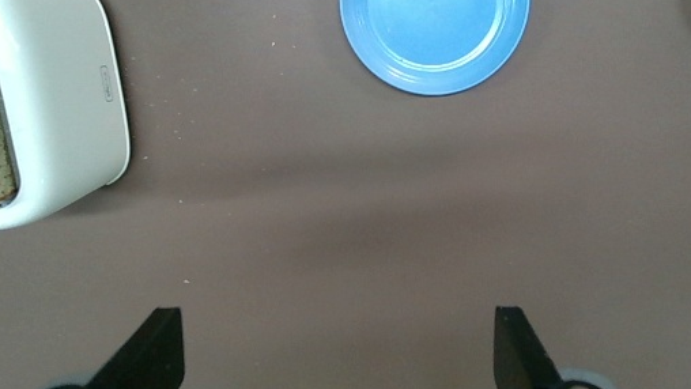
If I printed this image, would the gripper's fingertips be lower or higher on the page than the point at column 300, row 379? higher
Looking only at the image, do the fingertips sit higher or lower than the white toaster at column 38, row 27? lower
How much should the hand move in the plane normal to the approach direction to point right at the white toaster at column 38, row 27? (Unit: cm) left by 27.7, then up by 11.5
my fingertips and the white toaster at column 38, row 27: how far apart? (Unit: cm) 42.0
